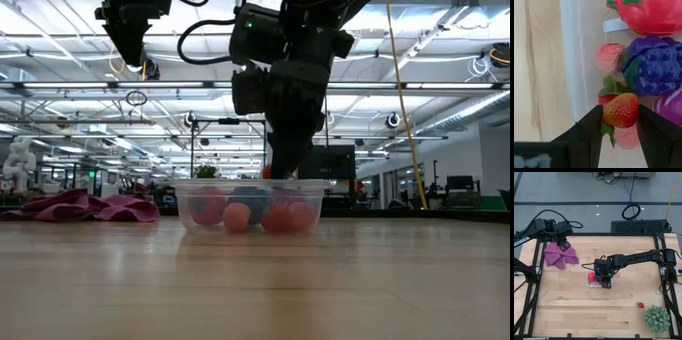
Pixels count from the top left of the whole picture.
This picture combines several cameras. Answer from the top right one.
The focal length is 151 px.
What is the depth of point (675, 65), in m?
0.104
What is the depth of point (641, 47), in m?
0.105
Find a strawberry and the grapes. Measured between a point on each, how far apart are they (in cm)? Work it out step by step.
Strawberry: at (621, 110), depth: about 8.9 cm
Grapes: at (664, 65), depth: about 10.4 cm
Difference in the image plane: about 4.3 cm
Depth difference = 10.4 - 8.9 = 1.5 cm
Distance = sqrt(difference in the image plane^2 + depth difference^2) = sqrt(4.3^2 + 1.5^2) = 4.6 cm
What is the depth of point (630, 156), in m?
0.160
